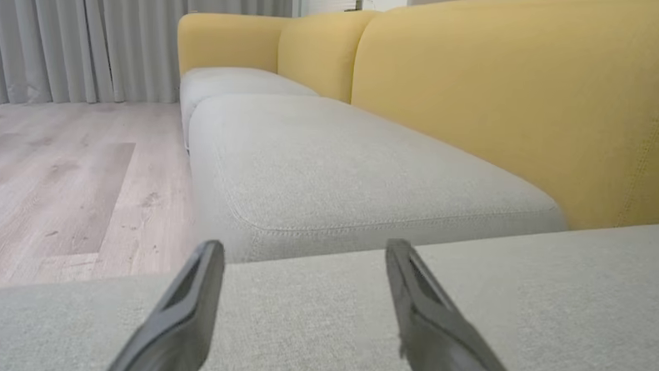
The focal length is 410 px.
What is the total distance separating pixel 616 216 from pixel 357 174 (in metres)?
0.422

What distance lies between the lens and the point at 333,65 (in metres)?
1.720

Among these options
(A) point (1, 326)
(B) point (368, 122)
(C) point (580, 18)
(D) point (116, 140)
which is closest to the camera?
(A) point (1, 326)

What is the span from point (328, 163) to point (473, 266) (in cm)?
35.5

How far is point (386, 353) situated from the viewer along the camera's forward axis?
24.0cm

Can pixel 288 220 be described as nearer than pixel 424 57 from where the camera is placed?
Yes

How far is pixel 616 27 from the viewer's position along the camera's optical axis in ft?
2.212

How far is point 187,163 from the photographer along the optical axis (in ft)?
5.997

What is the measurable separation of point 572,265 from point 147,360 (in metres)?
0.403

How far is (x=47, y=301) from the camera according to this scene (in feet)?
0.937

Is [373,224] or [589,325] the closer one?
[589,325]

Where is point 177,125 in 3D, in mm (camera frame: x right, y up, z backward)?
(-948, 374, -2528)

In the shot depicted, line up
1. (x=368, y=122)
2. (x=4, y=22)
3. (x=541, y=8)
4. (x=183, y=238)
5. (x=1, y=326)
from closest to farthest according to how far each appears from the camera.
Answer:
(x=1, y=326) → (x=541, y=8) → (x=368, y=122) → (x=183, y=238) → (x=4, y=22)

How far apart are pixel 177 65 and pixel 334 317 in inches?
135.14

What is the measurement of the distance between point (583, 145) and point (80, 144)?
2117 mm

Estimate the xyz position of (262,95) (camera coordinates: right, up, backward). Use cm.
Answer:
(-22.1, 29.5, -136.3)

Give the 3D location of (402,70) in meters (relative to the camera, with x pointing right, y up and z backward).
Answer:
(0.216, 0.340, -1.260)

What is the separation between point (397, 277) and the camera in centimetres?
9.7

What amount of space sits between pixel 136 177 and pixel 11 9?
7.388 feet

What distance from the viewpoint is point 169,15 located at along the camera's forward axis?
3170mm

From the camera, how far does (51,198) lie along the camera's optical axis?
1.346m

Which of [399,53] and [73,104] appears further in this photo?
[73,104]

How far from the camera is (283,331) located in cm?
25.7
